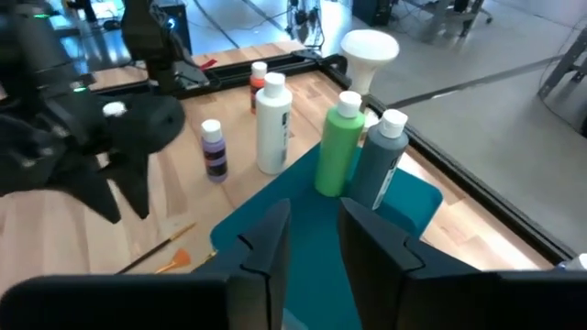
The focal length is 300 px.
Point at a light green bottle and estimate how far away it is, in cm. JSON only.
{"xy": [345, 118], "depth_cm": 37.2}
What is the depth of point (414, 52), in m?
2.926
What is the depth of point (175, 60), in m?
0.573
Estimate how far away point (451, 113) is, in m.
2.213
